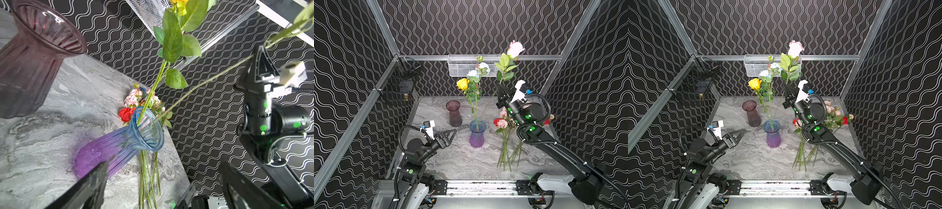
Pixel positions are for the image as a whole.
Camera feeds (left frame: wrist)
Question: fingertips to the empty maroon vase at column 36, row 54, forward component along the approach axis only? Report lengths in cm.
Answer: The forward offset of the empty maroon vase at column 36, row 54 from the gripper's fingertips along the gripper's axis is 13.8 cm.

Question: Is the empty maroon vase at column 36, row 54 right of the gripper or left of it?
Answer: Compared with the jaws, the empty maroon vase at column 36, row 54 is off to the left.

